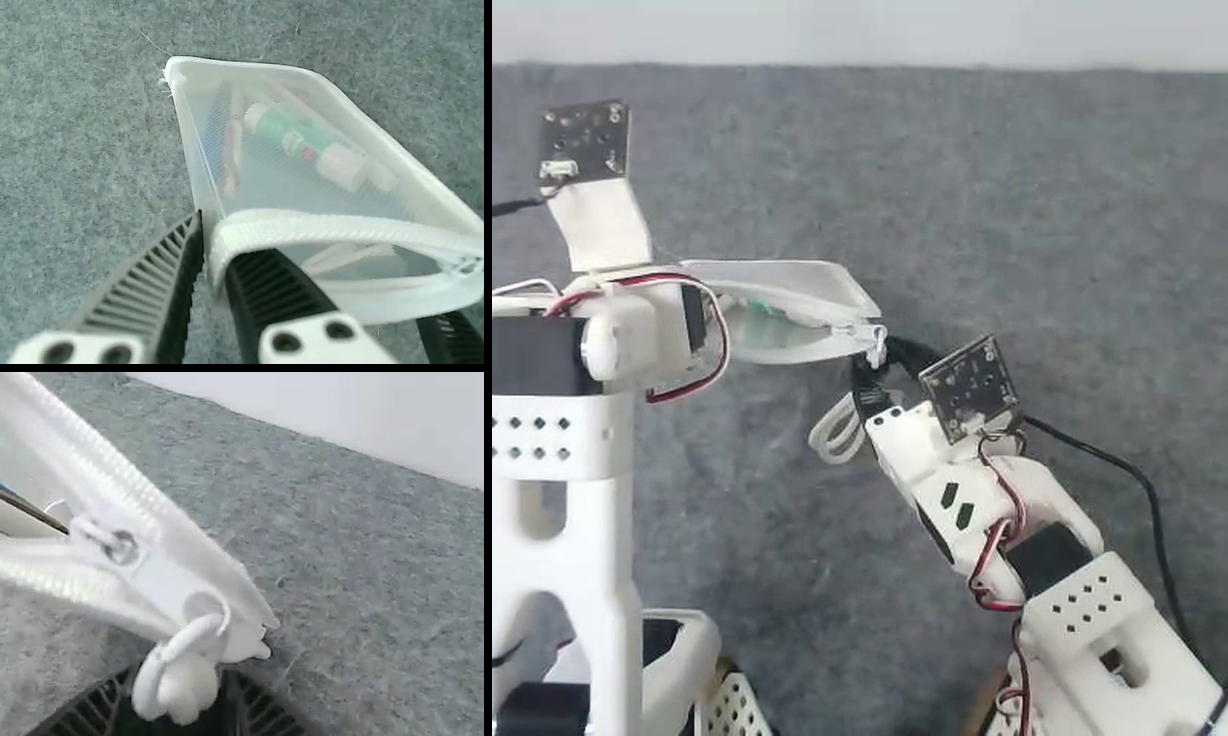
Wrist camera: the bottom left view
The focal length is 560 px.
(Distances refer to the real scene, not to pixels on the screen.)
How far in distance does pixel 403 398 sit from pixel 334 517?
126 mm

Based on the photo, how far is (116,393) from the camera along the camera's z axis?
0.446 metres

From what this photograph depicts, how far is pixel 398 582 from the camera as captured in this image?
30.1 cm

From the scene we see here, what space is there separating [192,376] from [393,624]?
0.292 meters

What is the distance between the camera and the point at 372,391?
0.415 meters

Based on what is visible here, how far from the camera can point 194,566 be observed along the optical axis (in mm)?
116

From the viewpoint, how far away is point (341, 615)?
282 millimetres

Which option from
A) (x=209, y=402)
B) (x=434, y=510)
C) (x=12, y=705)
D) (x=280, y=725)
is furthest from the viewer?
(x=209, y=402)

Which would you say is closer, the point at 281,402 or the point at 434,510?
the point at 434,510

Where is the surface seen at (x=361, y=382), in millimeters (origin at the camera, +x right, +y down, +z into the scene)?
(85, -123, 417)

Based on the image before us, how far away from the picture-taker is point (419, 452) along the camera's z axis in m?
0.414

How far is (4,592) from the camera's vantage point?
11.01 inches

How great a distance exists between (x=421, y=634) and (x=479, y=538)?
86 millimetres

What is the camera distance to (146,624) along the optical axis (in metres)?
0.114

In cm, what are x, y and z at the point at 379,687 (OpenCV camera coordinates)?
(6.1, 5.9, 25.2)

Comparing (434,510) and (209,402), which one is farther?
(209,402)

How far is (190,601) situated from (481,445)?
33.8 cm

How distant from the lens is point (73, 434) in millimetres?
114

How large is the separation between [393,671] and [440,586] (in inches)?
2.58

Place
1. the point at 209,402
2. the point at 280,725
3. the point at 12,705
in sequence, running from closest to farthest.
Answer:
the point at 280,725 < the point at 12,705 < the point at 209,402

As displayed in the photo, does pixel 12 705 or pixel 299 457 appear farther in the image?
pixel 299 457

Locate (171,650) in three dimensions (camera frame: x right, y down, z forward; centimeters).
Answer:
(-1.4, 1.9, 11.2)

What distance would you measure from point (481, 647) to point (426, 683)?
3.7 centimetres
